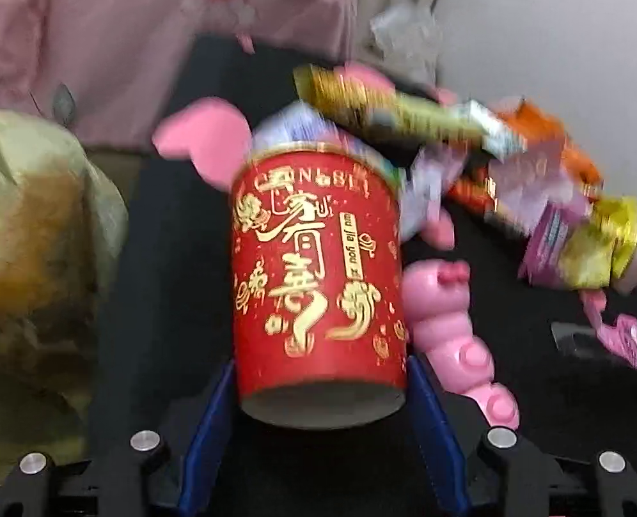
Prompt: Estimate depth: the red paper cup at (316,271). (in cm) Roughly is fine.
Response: ~11 cm

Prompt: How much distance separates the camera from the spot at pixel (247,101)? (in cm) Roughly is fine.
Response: ~27 cm

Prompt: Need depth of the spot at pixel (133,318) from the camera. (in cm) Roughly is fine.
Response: ~14 cm

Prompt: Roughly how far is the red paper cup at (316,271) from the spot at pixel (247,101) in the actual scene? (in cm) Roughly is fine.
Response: ~21 cm

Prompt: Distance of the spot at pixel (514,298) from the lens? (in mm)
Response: ~232 mm

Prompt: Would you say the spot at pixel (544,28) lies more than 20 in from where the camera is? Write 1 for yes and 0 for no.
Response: 1

